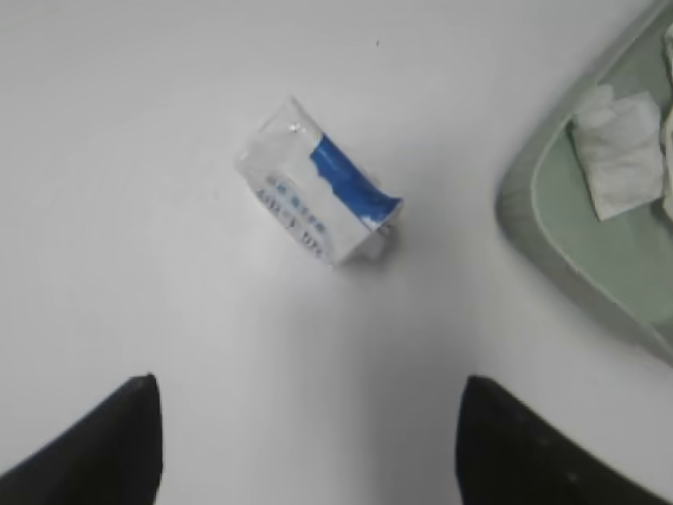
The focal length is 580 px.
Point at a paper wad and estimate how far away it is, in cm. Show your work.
Location: (616, 166)
Edge pixels: (601, 84), (642, 205)
Apparent span = sqrt((642 - 601)^2 + (205 - 84)^2) = 128 px
Physical span: about 6.8 cm
Depth = focal length * physical span / apparent span = 580 * 6.8 / 128 = 30.8 cm
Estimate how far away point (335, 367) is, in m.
0.341
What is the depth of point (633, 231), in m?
0.327
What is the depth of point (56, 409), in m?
0.351
